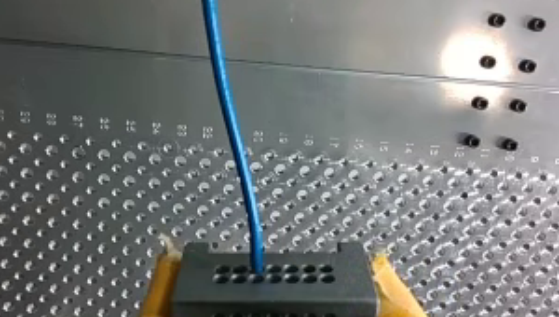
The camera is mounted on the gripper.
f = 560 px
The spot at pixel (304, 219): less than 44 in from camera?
yes

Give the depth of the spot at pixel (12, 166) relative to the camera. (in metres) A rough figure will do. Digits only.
0.44

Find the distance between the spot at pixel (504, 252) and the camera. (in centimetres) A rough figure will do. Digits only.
47

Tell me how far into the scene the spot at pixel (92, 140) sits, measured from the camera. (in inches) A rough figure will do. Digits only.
17

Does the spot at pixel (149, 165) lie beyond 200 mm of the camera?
yes

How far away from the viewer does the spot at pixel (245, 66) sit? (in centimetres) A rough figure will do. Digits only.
43

